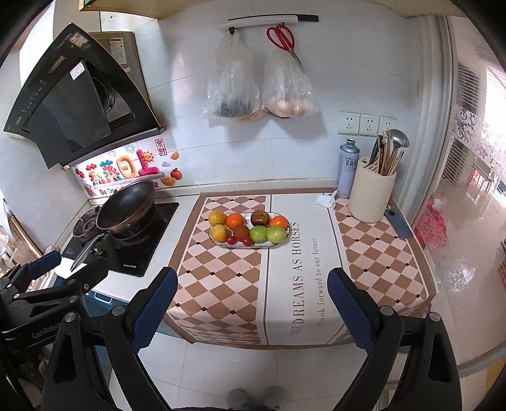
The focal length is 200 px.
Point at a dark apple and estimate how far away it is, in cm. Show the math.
Position in the image: (261, 217)
Edge pixels: (250, 217), (269, 218)
Size in the image = √((269 − 250)² + (218 − 217)²) = 19 px
True size ≈ 6.3 cm
Distance = focal length × true size ÷ size in the image = 200 × 6.3 ÷ 19 = 66.3 cm
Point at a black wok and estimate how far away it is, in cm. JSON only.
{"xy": [127, 206], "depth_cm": 77.9}
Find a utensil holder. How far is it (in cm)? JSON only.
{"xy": [371, 190], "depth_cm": 55.0}
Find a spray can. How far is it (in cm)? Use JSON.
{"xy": [348, 153], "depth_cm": 62.4}
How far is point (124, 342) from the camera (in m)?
0.05
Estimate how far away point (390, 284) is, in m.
0.44
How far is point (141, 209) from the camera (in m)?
0.62
